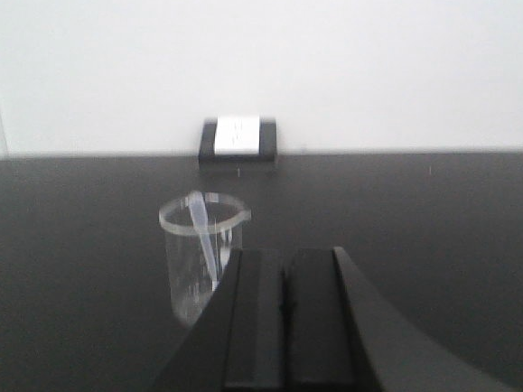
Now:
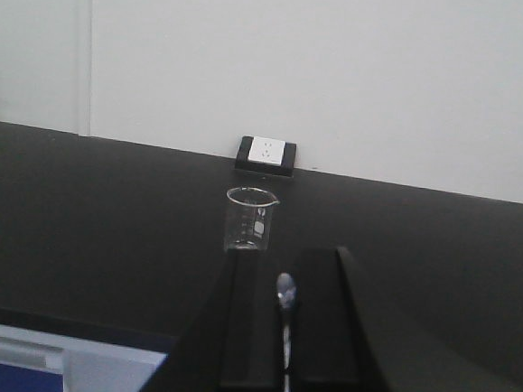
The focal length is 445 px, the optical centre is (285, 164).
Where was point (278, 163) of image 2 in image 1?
[255, 148]
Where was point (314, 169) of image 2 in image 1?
[304, 147]
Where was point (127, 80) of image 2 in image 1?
[39, 72]
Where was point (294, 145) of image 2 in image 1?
[273, 122]
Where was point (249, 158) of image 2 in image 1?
[216, 149]
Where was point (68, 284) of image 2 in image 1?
out of view
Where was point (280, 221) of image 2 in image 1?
[263, 234]
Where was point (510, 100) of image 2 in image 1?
out of view
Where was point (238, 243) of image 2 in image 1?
[189, 292]
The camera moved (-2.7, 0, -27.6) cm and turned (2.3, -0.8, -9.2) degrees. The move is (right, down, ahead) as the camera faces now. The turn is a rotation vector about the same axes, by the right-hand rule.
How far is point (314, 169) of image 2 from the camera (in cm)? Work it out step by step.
Match in image 1: (304, 147)
Lens distortion: small
Corrected for the turn = (304, 147) rotated by (-2.3, 0.8, 9.2) degrees = (311, 169)
Disparity in x = 311 - 314 = -3 px, too small to triangulate
Depth ≈ 120.9 cm
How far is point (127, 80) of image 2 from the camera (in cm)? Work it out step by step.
Match in image 1: (39, 72)
Lens distortion: small
Corrected for the turn = (39, 72) rotated by (-2.3, 0.8, 9.2) degrees = (65, 54)
Disparity in x = 65 - 127 = -62 px
Pixels from centre = 65 - 285 = -220 px
Depth = (focal length · move right - pixels from centre · move ahead) / disparity = (445 · (-2.7) - (-220) · (-27.6)) / (-62) = (-1201.5 - 6072) / (-62) = -7273.5 / (-62) = 117.3 cm
